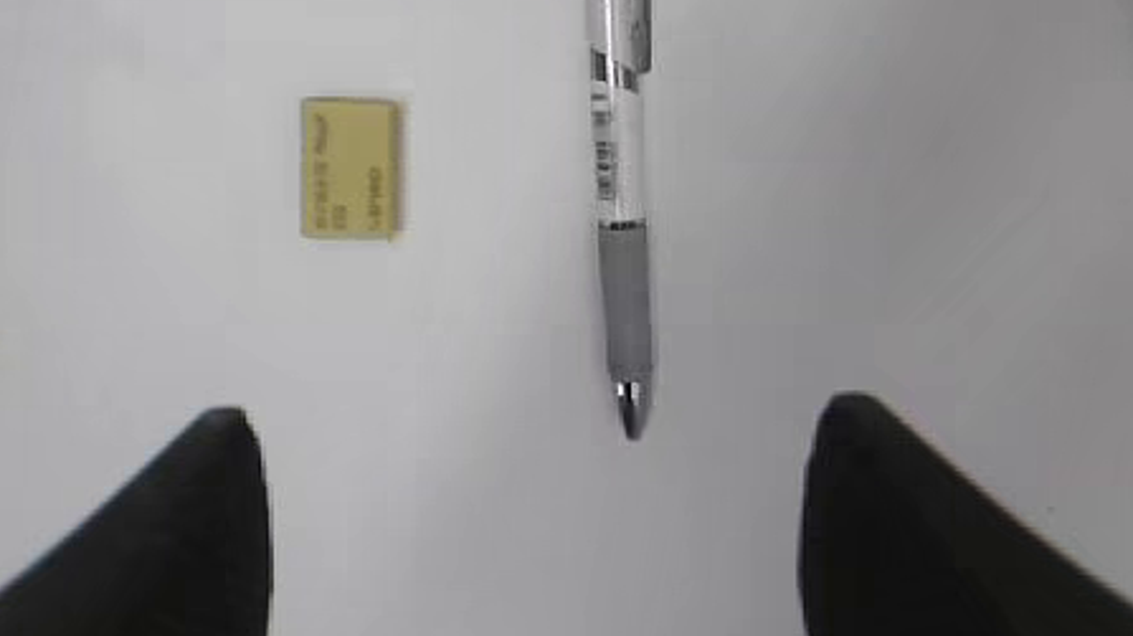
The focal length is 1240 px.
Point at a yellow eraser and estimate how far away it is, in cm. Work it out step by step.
Pixel: (351, 133)
Edge pixels: (352, 100), (352, 239)
Apparent size = 239 − 100 = 139 px
Physical size ≈ 3.2 cm
Distance = focal length × physical size / apparent size = 1240 × 3.2 / 139 = 28.5 cm
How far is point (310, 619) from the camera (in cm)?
31.9
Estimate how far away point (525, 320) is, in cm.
30.4
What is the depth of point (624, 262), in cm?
29.3
